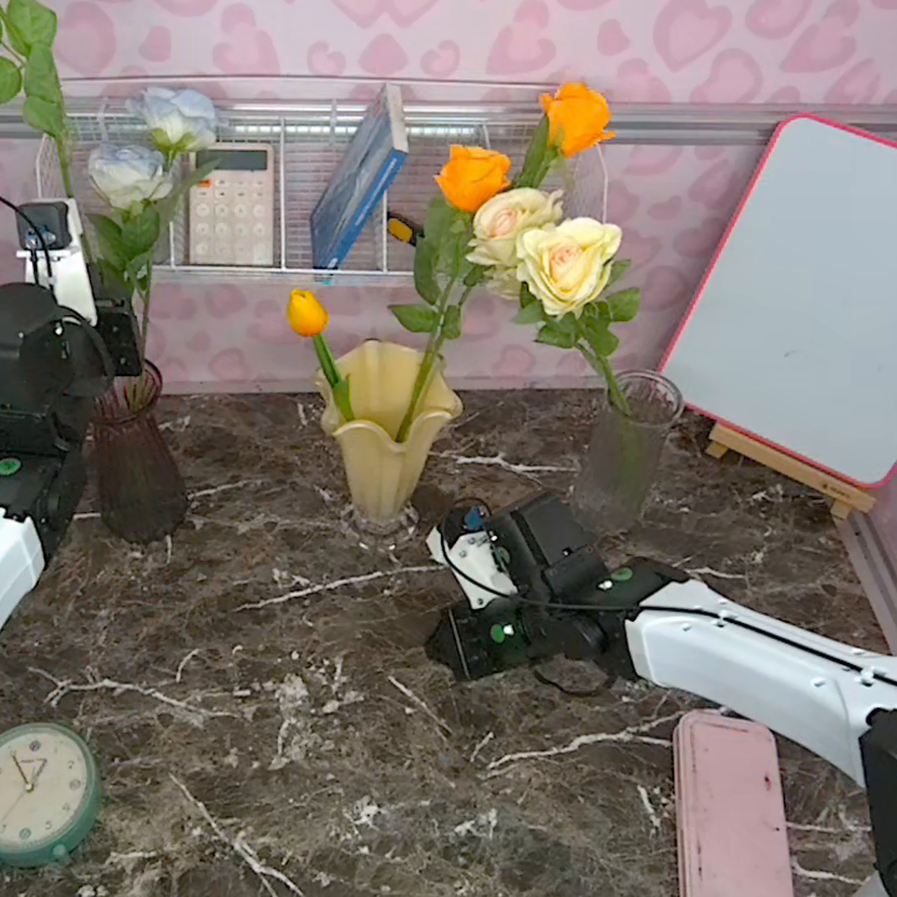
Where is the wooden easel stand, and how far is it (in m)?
(842, 498), 1.080 m
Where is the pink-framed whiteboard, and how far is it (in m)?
(840, 308), 0.926 m
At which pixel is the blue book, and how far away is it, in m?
(354, 196), 0.913 m
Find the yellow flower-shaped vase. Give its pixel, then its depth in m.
(380, 464), 0.940 m
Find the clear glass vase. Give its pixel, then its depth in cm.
(639, 405), 100.4 cm
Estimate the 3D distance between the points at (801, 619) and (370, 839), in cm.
52.7
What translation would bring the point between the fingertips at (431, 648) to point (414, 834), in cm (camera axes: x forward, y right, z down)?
-2.8, -1.9, 16.7
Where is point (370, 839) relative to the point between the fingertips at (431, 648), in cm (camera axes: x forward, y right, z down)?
-2.9, -6.0, 17.1
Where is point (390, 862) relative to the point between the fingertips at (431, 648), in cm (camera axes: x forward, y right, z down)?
-4.5, -4.3, 18.6
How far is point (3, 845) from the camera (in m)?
0.836
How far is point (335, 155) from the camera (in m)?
0.978
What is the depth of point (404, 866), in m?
0.846
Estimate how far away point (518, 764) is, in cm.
90.8
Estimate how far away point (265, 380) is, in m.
1.271
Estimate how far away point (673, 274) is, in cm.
114.7
